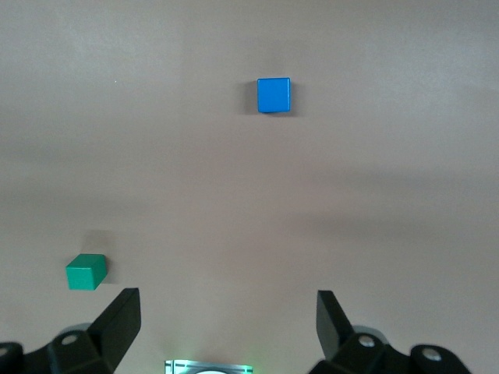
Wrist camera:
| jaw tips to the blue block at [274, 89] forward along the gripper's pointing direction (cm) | 31.0 |
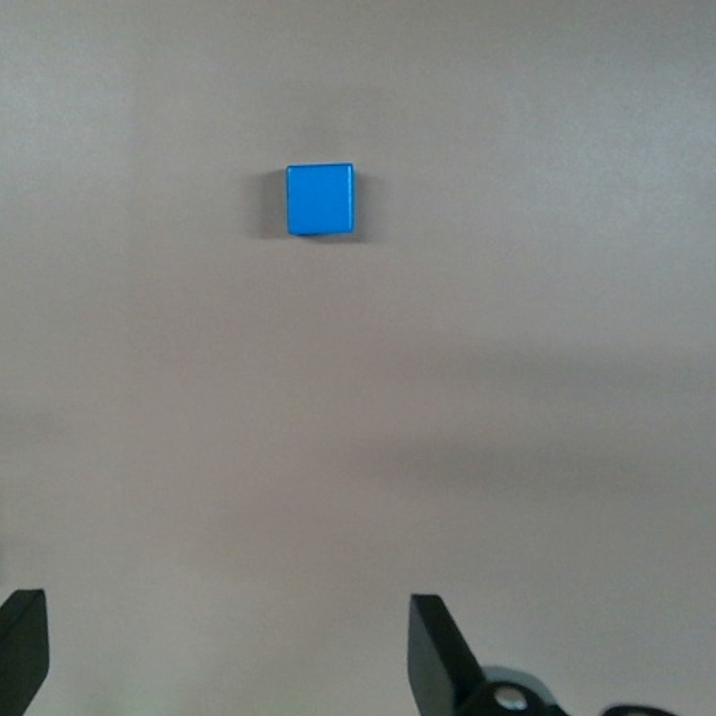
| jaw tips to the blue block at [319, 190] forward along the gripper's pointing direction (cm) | 30.9 |
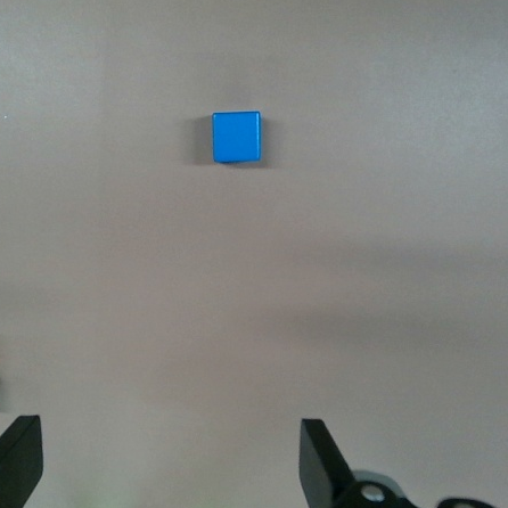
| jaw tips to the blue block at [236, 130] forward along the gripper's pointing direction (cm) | 30.9 |
